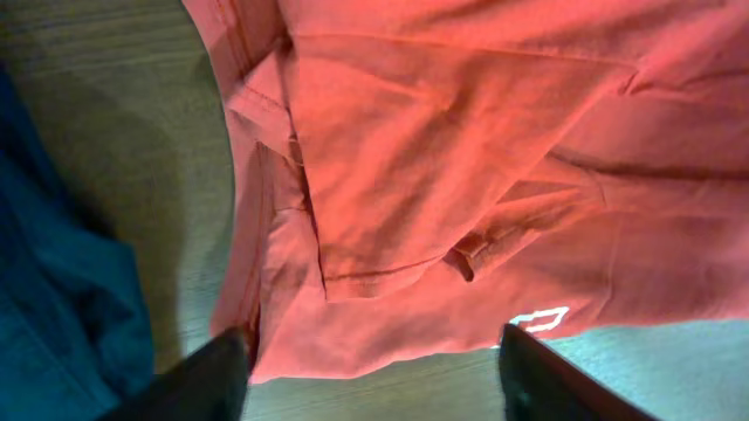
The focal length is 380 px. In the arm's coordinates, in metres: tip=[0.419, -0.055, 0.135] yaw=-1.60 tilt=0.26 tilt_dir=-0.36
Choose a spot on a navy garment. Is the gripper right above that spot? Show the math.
Navy garment: at (76, 345)
Spot straight below the gripper: (355, 222)
Error right in the image ≈ -0.144 m
Error up in the image ≈ -0.056 m
Image right, in the arm's axes = (cos(yaw), sin(yaw)) = (cos(-1.60), sin(-1.60)) = (-0.029, -1.000)
Image up, in the arm's axes = (-sin(yaw), cos(yaw)) = (1.000, -0.029)
Move = error right * image right + error up * image up = -0.144 * (-0.029, -1.000) + (-0.056) * (1.000, -0.029) = (-0.052, 0.146) m
Target = tip + move = (0.419, -0.055) + (-0.052, 0.146) = (0.367, 0.091) m
Distance to move = sqrt((-0.052)^2 + 0.146^2) = 0.155 m
Lined up (within 0.02 m)? 0.155 >= 0.02, so no
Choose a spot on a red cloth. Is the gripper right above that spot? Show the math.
Red cloth: at (489, 146)
Spot straight below the gripper: (355, 222)
Error right in the image ≈ 0.079 m
Error up in the image ≈ 0.044 m
Image right, in the arm's axes = (cos(yaw), sin(yaw)) = (cos(-1.60), sin(-1.60)) = (-0.029, -1.000)
Image up, in the arm's axes = (-sin(yaw), cos(yaw)) = (1.000, -0.029)
Move = error right * image right + error up * image up = 0.079 * (-0.029, -1.000) + 0.044 * (1.000, -0.029) = (0.042, -0.080) m
Target = tip + move = (0.419, -0.055) + (0.042, -0.080) = (0.461, -0.135) m
Distance to move = sqrt(0.042^2 + (-0.080)^2) = 0.090 m
Lined up (within 0.02 m)? 0.090 >= 0.02, so no
